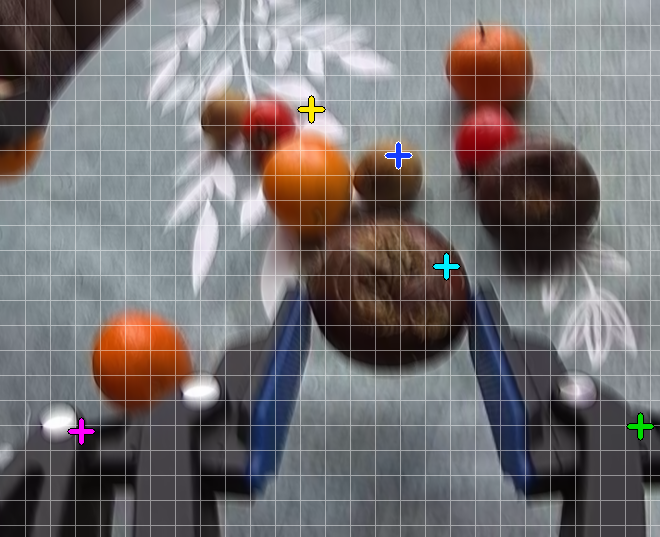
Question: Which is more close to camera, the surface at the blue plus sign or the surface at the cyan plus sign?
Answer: surface at the cyan plus sign

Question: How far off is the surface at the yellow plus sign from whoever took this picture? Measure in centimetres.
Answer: 24.5

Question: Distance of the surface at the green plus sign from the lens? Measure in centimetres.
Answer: 6.9

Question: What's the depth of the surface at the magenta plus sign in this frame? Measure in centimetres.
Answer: 7.1

